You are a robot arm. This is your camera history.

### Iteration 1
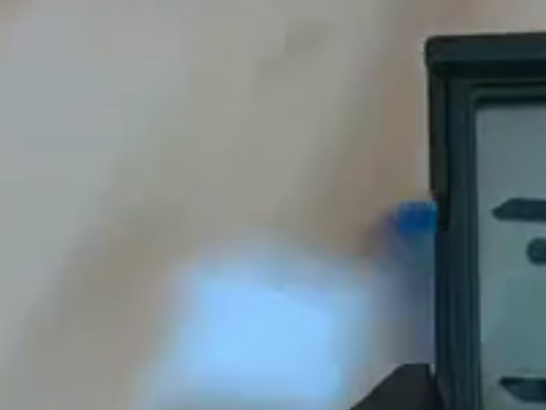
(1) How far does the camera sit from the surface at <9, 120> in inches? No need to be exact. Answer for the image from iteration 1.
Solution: 10

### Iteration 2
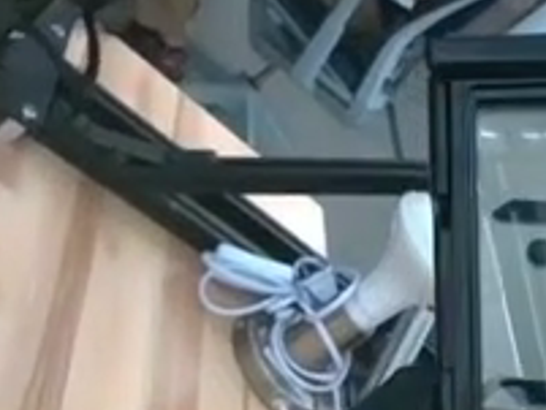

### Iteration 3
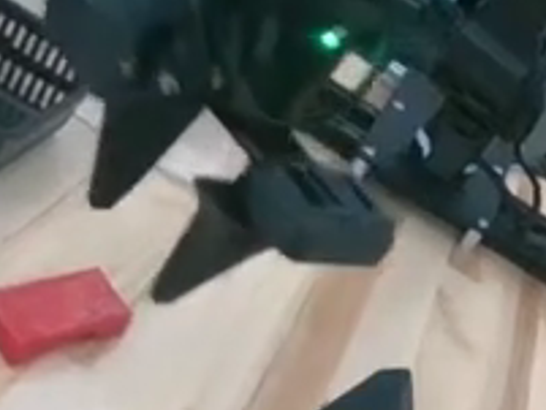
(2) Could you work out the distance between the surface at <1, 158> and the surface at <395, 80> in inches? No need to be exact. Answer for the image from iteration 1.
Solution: 5

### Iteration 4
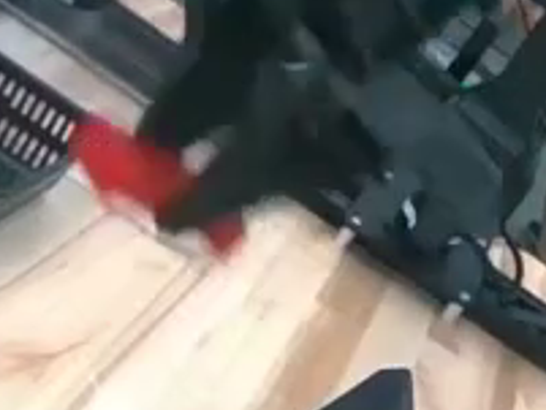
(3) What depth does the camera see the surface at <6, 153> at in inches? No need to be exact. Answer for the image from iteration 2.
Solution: 24
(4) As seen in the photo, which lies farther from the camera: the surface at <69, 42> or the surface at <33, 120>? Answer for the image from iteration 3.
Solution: surface at <33, 120>
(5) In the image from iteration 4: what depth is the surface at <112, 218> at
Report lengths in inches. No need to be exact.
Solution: 24
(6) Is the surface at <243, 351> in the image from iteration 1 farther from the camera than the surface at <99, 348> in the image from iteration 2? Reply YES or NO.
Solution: NO
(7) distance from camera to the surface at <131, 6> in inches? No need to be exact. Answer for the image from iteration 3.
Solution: 12
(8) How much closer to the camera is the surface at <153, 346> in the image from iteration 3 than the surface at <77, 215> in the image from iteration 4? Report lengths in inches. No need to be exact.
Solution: 4
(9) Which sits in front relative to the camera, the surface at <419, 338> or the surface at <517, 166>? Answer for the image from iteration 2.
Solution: surface at <517, 166>
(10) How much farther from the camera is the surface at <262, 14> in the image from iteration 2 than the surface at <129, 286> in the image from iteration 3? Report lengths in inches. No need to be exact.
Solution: 75
